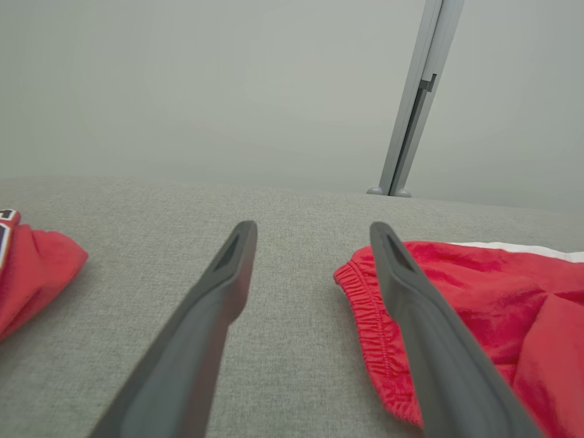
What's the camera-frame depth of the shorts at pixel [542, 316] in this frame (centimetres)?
Around 16.8 centimetres.

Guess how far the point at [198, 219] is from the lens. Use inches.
The depth is 12.3 inches.

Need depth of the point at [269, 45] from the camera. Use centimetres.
Estimated at 54.9 centimetres.

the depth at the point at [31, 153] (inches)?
Its depth is about 27.0 inches.

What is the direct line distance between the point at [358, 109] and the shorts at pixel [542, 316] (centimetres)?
Straight line: 52.2 centimetres.

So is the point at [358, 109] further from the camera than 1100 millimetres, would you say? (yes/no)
no

